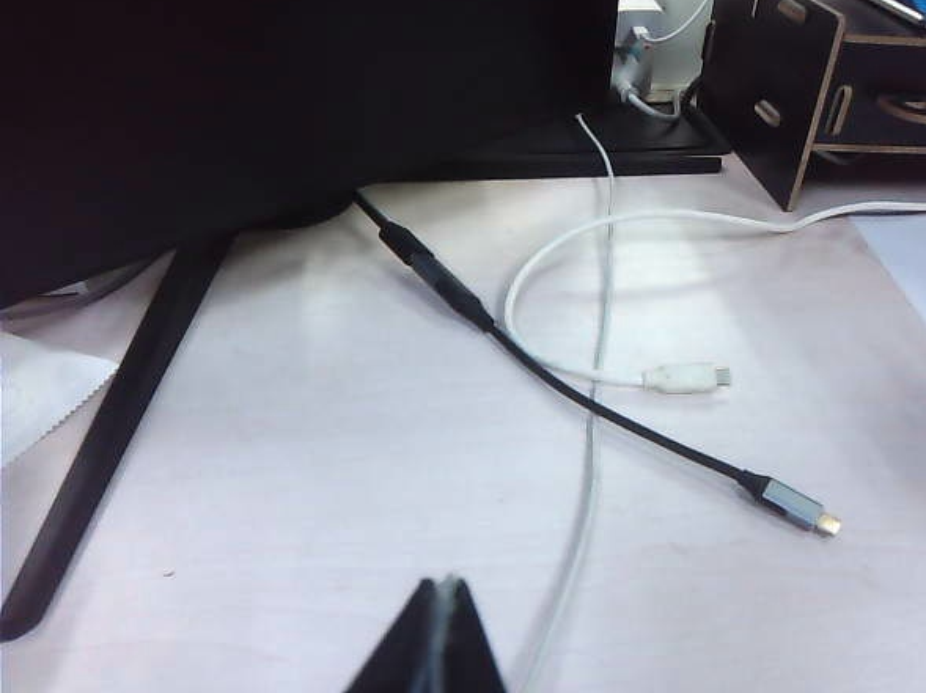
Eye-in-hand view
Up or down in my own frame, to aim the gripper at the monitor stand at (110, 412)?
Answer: Go down.
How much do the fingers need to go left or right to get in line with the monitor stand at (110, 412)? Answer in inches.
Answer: About 6.2in left.
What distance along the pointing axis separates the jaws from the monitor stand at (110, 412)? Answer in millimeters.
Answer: Roughly 170mm ahead of the tips.
